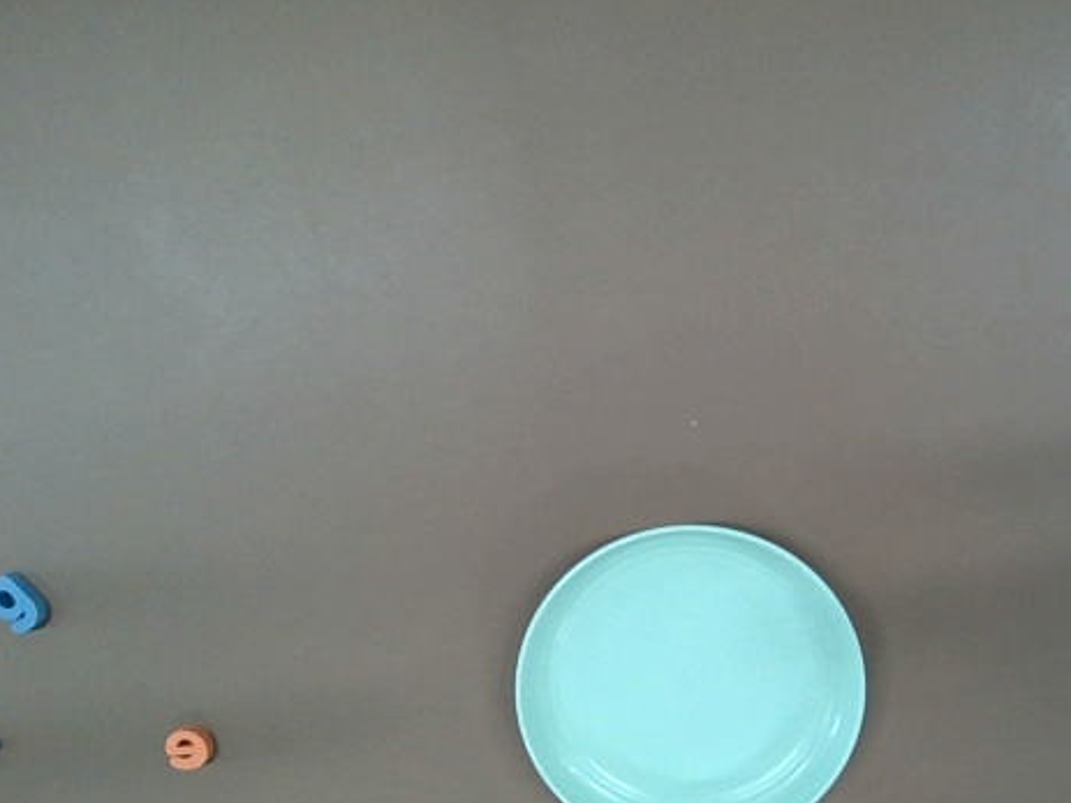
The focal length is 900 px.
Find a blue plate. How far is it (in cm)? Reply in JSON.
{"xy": [692, 665], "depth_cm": 52.5}
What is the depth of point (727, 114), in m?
0.46
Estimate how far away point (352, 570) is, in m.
0.52
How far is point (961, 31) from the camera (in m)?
0.45
